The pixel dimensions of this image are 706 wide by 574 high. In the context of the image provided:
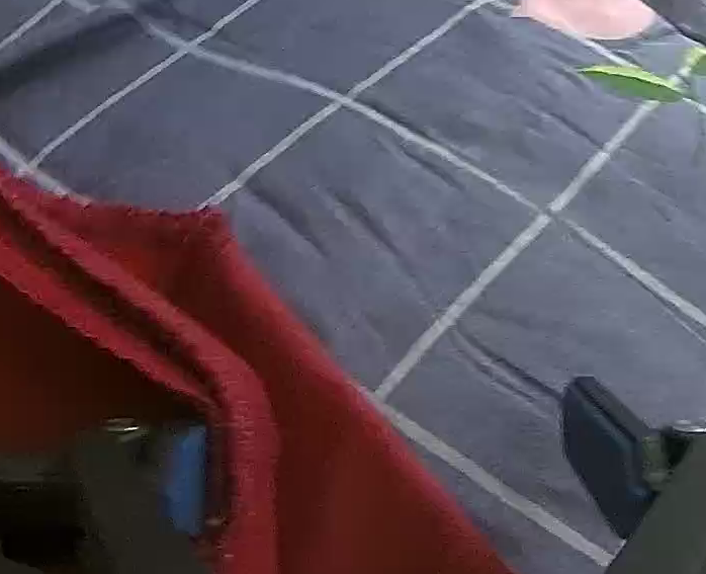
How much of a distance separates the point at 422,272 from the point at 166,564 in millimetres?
135

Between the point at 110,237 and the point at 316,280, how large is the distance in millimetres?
56

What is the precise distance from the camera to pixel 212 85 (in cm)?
23.1

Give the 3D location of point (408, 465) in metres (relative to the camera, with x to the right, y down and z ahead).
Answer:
(0.012, 0.039, 0.162)

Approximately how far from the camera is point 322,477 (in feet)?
0.534

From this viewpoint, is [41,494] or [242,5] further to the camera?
[242,5]

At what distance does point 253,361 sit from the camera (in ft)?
0.566

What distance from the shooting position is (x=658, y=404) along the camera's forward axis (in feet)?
0.587

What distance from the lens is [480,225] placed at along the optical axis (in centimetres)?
20.0

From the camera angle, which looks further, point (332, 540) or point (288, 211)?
point (288, 211)

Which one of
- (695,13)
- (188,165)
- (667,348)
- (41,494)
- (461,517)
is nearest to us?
(41,494)

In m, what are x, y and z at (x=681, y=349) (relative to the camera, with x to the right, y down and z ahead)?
(0.085, 0.018, 0.185)

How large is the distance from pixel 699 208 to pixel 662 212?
0.013m

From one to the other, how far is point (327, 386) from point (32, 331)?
0.069 m

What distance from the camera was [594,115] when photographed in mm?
217

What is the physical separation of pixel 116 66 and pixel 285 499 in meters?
0.158

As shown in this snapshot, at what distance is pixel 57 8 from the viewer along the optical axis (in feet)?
0.817

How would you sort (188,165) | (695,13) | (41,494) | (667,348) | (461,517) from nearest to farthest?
(41,494), (461,517), (667,348), (188,165), (695,13)

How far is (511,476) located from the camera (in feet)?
0.564

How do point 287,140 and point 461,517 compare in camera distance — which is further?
point 287,140

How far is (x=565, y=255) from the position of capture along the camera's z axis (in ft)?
0.643

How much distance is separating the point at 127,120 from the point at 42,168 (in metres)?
0.031

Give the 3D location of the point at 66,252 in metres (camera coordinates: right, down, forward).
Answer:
(-0.060, -0.006, 0.150)
